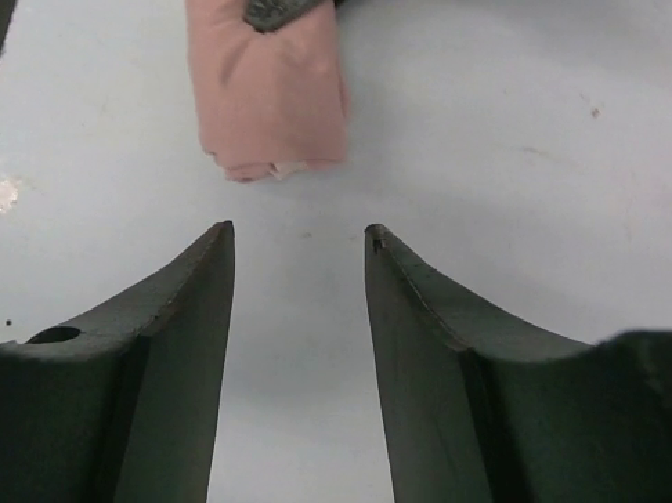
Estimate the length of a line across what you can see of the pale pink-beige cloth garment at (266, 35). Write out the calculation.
Real size ~ 5.3 cm
Opposite edges: (189, 46), (336, 26)
Apparent size = sqrt((336 - 189)**2 + (46 - 26)**2) = 148 px
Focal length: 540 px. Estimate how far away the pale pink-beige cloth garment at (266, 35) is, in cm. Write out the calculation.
Distance from the camera = focal length * real size / apparent size = 540 * 5.3 / 148 = 19.3 cm
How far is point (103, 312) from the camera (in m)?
0.09
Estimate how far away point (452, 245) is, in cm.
24.1
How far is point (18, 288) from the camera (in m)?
0.21
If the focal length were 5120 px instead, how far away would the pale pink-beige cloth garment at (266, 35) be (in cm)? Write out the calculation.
Distance from the camera = focal length * real size / apparent size = 5120 * 5.3 / 148 = 183.4 cm
